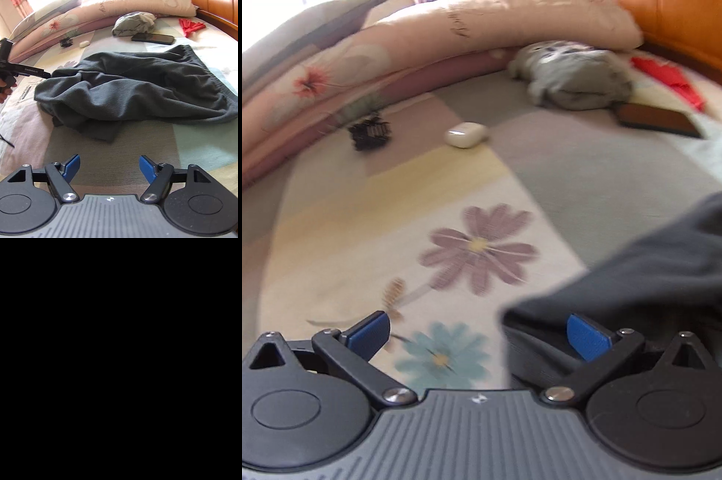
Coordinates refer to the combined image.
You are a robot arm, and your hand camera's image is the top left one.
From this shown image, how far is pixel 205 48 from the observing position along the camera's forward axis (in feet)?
1.14

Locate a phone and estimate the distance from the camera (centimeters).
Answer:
(153, 39), 43.6 centimeters

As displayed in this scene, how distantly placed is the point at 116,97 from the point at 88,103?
1.86 inches

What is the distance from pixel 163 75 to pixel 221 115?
0.424 feet

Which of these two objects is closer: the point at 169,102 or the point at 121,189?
the point at 121,189

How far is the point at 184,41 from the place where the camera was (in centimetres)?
39.9

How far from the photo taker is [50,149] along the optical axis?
0.24m

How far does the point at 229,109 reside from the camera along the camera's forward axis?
7.03 inches

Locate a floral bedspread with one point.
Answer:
[124, 155]

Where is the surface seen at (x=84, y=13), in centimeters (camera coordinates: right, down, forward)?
(-19.2, -63.1, 61.4)

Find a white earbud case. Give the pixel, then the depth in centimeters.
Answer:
[84,44], 54.5 centimeters

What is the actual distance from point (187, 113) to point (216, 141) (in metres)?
0.07

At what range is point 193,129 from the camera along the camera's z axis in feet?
0.66

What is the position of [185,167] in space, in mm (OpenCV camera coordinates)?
(95, 67, 169)

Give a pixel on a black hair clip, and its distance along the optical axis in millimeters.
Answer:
(66, 42), 638 millimeters

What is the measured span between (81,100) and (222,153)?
245 mm

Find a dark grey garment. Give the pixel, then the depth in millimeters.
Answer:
(133, 86), 223 millimeters

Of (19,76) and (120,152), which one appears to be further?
(19,76)

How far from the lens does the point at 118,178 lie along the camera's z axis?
7.22 inches

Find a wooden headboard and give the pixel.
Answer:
[234, 20]

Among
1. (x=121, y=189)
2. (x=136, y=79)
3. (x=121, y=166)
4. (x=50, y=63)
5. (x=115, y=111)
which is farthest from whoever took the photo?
(x=50, y=63)

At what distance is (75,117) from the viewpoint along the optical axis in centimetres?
23.8

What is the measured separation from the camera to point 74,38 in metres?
0.74
